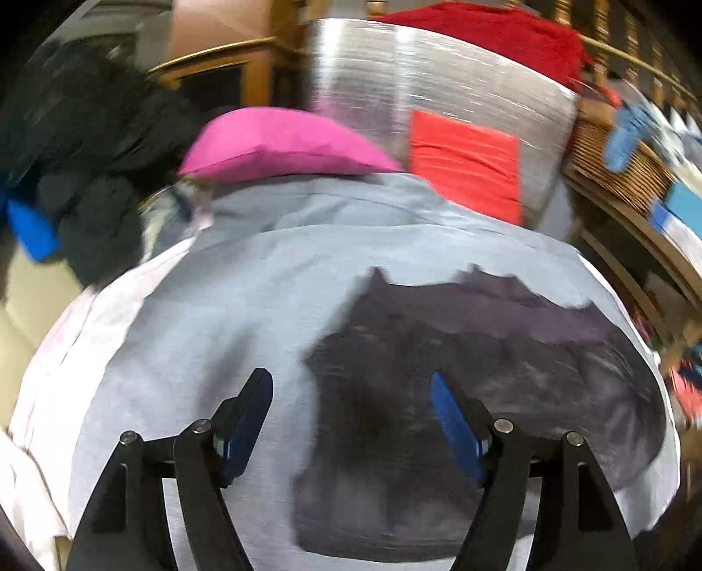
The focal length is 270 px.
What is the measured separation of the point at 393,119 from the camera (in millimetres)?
759

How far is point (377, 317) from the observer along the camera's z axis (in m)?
0.259

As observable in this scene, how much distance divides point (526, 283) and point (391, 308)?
0.318 meters

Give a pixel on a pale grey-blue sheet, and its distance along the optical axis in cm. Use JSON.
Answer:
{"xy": [219, 308], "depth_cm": 30.8}

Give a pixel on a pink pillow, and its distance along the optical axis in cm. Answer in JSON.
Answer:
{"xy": [281, 145], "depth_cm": 39.8}

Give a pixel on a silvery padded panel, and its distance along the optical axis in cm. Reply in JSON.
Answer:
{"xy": [439, 79], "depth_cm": 63.2}

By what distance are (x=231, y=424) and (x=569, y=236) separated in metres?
1.343

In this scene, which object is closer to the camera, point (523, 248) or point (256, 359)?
point (256, 359)

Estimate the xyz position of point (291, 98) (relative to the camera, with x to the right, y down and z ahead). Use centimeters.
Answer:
(-20.3, -70.4, 74.5)

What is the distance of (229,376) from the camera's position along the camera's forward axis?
0.242 m

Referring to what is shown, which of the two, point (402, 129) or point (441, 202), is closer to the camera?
point (441, 202)

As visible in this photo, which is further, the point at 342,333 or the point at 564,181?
the point at 564,181

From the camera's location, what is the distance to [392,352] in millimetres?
240

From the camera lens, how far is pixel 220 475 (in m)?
0.054

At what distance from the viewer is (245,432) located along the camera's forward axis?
2.79 inches

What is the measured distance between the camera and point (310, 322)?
0.293m

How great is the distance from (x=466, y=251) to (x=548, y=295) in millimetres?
182

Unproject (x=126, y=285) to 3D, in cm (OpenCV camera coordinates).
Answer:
(-35.8, -1.8, 32.2)

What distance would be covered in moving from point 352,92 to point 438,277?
742 millimetres

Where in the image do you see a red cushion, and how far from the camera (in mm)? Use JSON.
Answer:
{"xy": [465, 162], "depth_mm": 707}

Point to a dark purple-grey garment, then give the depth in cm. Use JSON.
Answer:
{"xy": [482, 334], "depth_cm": 25.5}

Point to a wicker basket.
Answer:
(591, 151)

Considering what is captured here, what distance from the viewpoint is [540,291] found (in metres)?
0.402
